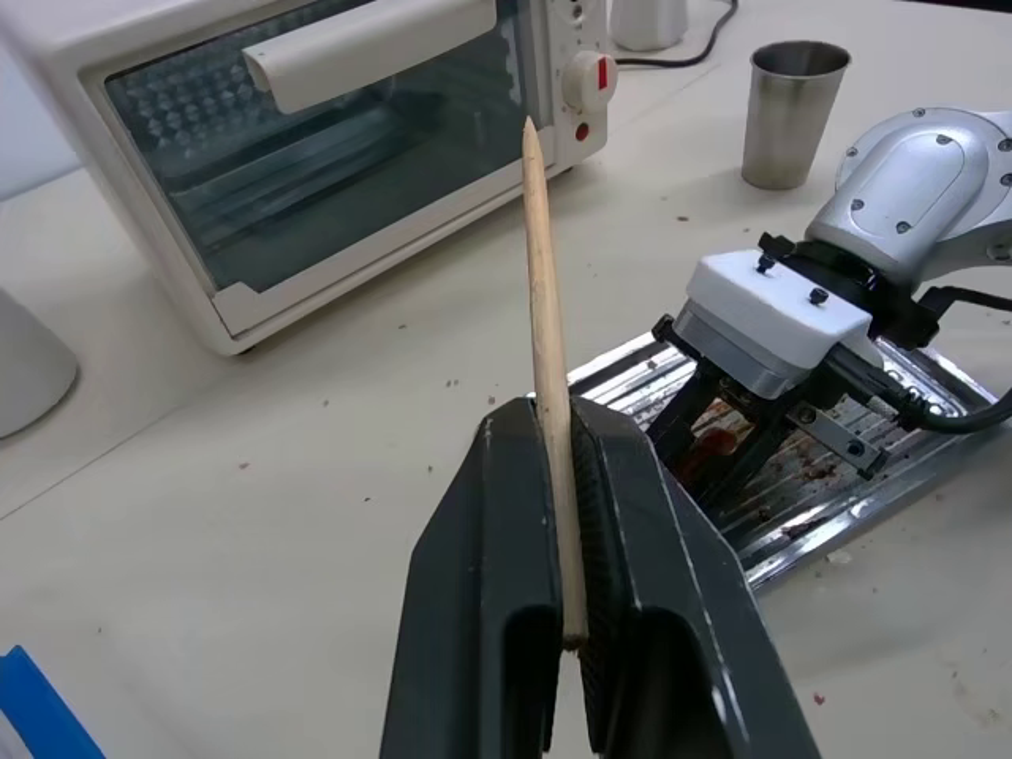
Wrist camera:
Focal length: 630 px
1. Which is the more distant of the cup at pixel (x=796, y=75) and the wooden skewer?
the cup
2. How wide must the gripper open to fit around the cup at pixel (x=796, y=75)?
51 millimeters
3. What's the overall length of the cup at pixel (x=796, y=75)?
100 millimeters
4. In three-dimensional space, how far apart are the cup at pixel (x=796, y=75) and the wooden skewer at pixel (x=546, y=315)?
436 millimeters
